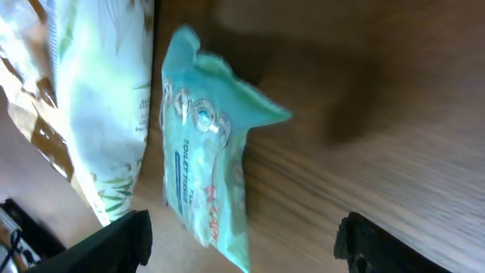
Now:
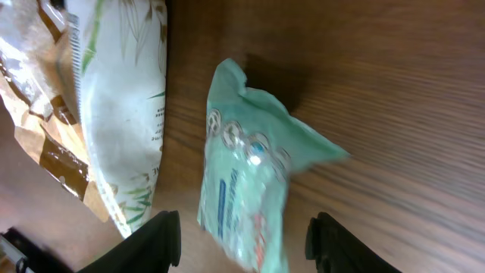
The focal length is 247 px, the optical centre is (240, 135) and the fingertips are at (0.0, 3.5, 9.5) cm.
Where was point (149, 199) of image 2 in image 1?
[130, 189]
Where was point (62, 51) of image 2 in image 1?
[47, 34]
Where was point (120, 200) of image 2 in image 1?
[98, 189]
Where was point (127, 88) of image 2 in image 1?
[107, 77]
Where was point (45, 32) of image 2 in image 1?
[32, 13]
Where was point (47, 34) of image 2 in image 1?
[34, 15]
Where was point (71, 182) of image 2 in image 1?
[60, 162]
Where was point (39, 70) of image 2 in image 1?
[25, 51]
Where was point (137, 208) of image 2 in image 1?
[116, 197]
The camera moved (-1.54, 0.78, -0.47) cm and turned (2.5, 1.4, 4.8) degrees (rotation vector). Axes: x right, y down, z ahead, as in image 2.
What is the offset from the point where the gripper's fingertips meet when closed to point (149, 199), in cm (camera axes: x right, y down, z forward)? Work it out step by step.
Same point in image 1: (130, 189)
Lens distortion: small
With the camera's turn undone = (130, 189) rotated by (-2.5, -1.4, -4.8) degrees = (127, 211)
Parallax in x = 127 − 149 = -22 px
Pixels from centre = 127 − 240 = -113 px
Depth = (focal length × move right − pixels from centre × move ahead) ÷ parallax = (247 × (-1.54) − (-113) × (-0.47)) ÷ (-22) = (-380.38 − 53.11) ÷ (-22) = -433.49 ÷ (-22) = 19.7 cm
Right of the camera = (x − centre x) × depth ÷ focal length = (149 − 240) × 19.7 ÷ 247 = -7.3 cm
Down from the camera = (y − centre y) × depth ÷ focal length = (199 − 135) × 19.7 ÷ 247 = 5.1 cm
Offset = (right, down, depth) − fingertips = (-7.3, 5.1, 19.7) − (0.0, 3.5, 9.5) = (-7.3, 1.6, 10.2) cm
Between the fingers? no
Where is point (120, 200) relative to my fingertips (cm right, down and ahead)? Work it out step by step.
Same point in image 1: (98, 189)
Lens distortion: small
With the camera's turn undone = (98, 189) rotated by (-2.5, -1.4, -4.8) degrees = (94, 214)
Parallax in x = 94 − 120 = -26 px
Pixels from centre = 94 − 240 = -146 px
Depth = (focal length × move right − pixels from centre × move ahead) ÷ parallax = (247 × (-1.54) − (-146) × (-0.47)) ÷ (-26) = (-380.38 − 68.62) ÷ (-26) = -449 ÷ (-26) = 17.3 cm
Right of the camera = (x − centre x) × depth ÷ focal length = (120 − 240) × 17.3 ÷ 247 = -8.4 cm
Down from the camera = (y − centre y) × depth ÷ focal length = (200 − 135) × 17.3 ÷ 247 = 4.6 cm
Offset = (right, down, depth) − fingertips = (-8.4, 4.6, 17.3) − (0.0, 3.5, 9.5) = (-8.4, 1.1, 7.8) cm
Between the fingers? no
